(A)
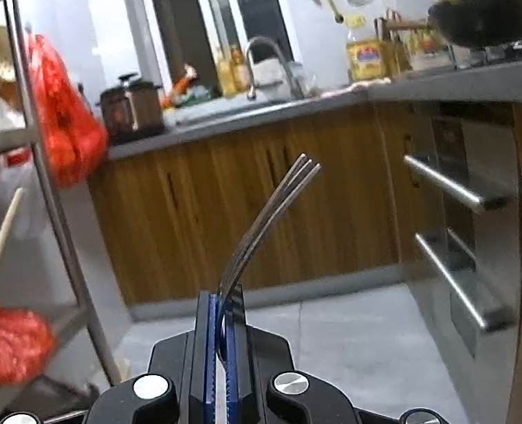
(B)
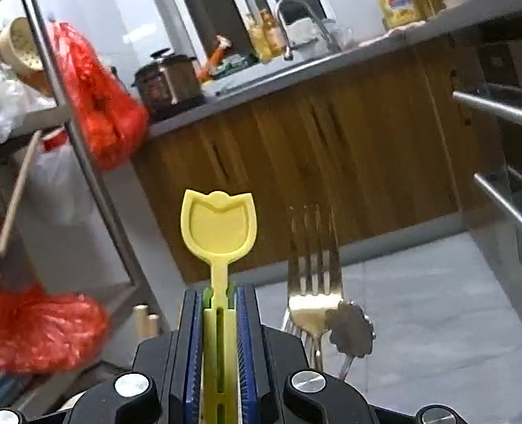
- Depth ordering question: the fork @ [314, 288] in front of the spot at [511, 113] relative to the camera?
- Yep.
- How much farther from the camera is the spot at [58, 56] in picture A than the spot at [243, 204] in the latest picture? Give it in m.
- 1.23 m.
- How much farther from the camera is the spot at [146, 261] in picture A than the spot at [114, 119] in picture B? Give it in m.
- 0.33 m.
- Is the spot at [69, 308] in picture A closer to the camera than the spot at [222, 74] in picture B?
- Yep.
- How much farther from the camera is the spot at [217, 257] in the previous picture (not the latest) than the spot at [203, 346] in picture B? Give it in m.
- 1.59 m.
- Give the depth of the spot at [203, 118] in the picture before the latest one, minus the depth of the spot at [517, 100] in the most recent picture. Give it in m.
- 1.45 m.
